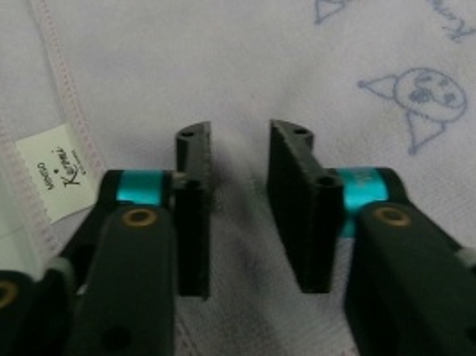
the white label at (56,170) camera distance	123 millimetres
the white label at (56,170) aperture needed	15 millimetres
